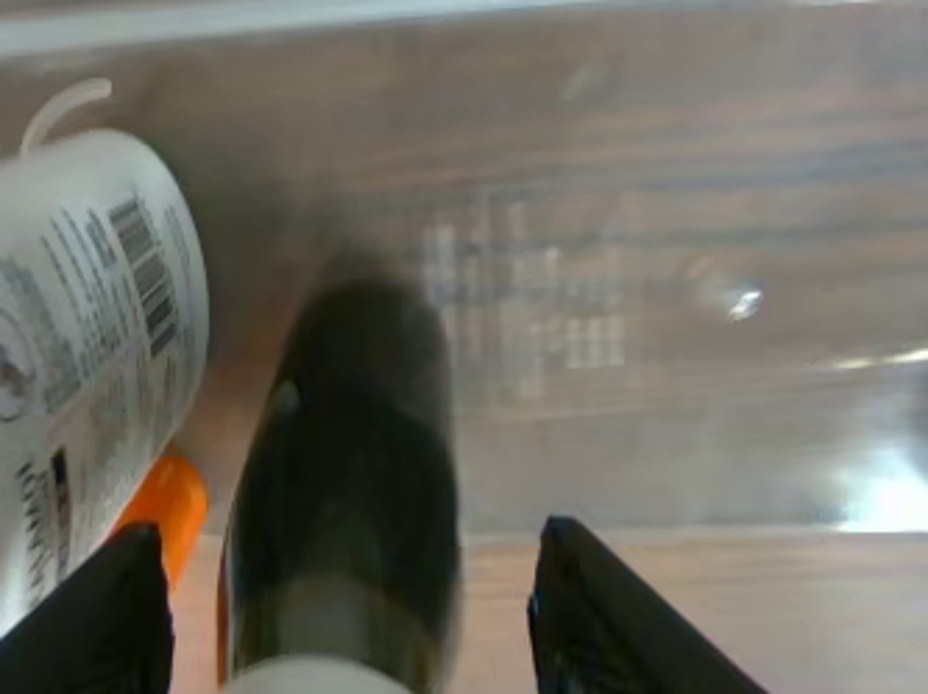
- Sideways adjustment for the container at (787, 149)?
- 8.2 cm right
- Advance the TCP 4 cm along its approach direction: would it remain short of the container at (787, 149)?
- yes
